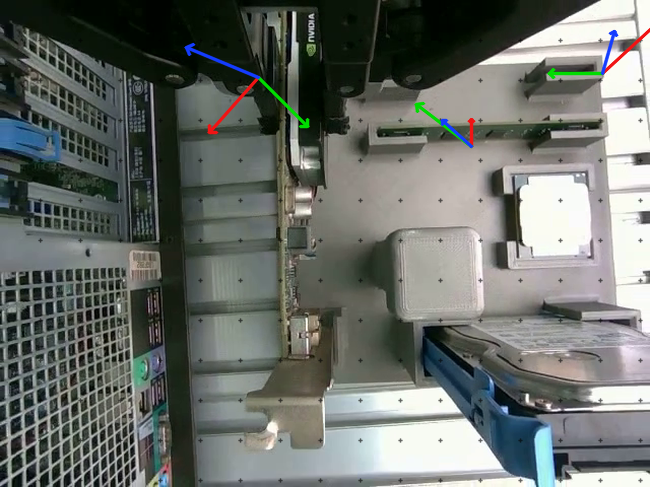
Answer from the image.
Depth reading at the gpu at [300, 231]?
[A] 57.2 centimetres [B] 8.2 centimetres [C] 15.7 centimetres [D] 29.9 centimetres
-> C
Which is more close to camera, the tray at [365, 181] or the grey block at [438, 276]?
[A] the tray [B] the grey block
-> B
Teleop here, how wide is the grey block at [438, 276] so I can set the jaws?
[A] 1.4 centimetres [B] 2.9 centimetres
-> B
